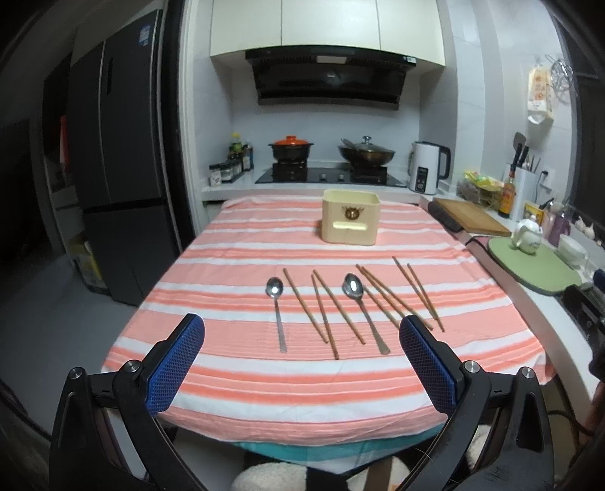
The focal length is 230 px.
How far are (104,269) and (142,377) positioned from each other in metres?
1.830

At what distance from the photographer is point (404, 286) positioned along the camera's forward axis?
0.479 m

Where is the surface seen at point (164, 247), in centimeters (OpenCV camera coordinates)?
(-72.5, -1.6, 109.7)

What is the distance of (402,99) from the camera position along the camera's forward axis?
1211 millimetres

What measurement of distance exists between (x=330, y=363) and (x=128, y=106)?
1.317 meters

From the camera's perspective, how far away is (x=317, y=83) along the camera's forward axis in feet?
3.590

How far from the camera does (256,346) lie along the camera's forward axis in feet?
1.156

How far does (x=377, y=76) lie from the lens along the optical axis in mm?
1007

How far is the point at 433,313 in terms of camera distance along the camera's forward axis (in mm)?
399

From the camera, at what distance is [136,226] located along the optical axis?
105.1 centimetres

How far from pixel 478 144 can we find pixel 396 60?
612mm

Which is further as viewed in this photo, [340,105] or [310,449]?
[340,105]

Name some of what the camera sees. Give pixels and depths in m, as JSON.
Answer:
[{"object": "cream holder box", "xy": [350, 221], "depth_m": 0.622}, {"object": "fridge", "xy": [113, 189], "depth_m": 0.964}, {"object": "table", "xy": [234, 241], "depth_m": 0.670}]

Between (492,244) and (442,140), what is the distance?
0.835m

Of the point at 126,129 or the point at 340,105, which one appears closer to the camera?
the point at 126,129

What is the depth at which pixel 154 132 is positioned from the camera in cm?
81.6

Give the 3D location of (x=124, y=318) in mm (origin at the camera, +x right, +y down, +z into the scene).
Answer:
(-1273, 497, 1288)

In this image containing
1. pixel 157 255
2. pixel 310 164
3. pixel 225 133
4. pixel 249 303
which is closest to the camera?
pixel 249 303
